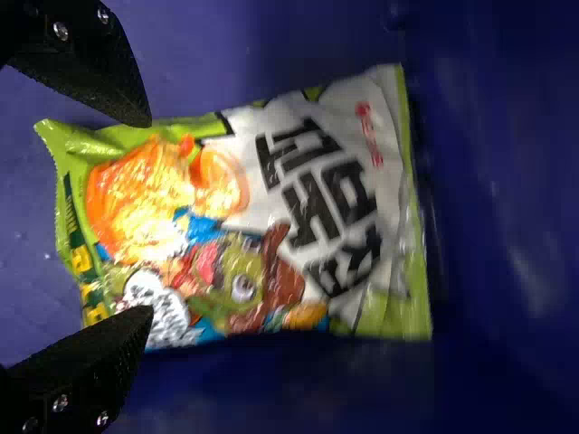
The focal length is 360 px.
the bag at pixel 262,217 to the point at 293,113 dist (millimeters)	67
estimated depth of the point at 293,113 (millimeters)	216
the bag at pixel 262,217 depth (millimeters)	200
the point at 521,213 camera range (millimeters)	154
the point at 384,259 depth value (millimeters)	210
